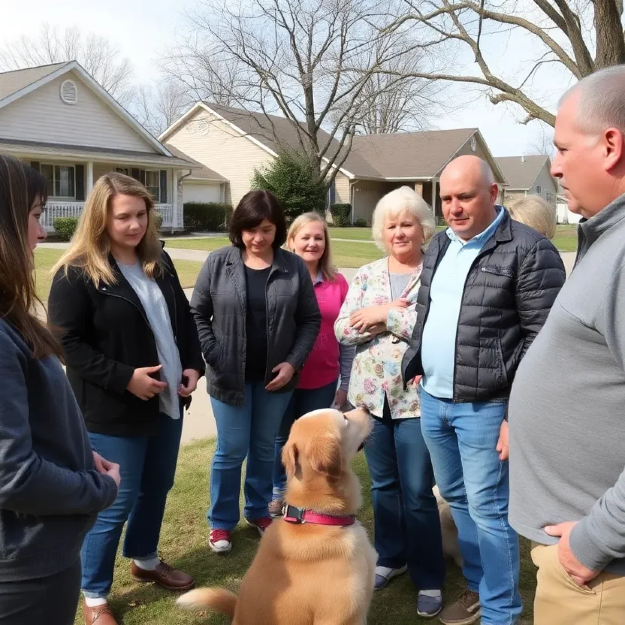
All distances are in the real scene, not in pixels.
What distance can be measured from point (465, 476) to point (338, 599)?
86cm

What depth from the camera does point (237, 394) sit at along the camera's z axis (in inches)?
154

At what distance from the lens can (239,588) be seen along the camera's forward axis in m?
3.00

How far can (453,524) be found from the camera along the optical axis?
3932 millimetres

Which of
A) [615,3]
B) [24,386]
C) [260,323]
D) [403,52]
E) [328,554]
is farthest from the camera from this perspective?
[403,52]

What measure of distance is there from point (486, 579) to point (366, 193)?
42256 mm

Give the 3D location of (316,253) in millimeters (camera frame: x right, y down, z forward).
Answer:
(33, -454, 4676)

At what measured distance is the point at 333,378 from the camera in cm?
463

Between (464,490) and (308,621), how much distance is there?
108 cm

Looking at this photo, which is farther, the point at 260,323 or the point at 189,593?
the point at 260,323

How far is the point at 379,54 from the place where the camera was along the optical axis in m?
24.9

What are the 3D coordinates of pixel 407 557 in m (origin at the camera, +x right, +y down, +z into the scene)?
(0.57, 1.46, 3.63)

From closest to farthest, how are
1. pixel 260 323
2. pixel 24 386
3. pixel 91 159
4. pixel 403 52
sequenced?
pixel 24 386 < pixel 260 323 < pixel 403 52 < pixel 91 159

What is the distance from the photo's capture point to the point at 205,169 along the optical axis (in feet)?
126

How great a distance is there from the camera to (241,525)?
4465mm

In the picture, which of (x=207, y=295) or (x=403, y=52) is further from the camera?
(x=403, y=52)

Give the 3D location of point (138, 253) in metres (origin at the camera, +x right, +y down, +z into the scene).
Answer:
(-1.00, -0.34, 3.49)

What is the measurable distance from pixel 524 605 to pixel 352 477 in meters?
1.41

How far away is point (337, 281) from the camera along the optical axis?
4828 mm

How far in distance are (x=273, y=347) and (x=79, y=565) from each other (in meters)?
2.04

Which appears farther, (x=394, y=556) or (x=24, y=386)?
(x=394, y=556)

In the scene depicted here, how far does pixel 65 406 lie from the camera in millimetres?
2000

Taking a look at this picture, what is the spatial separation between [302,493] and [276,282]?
1510 mm
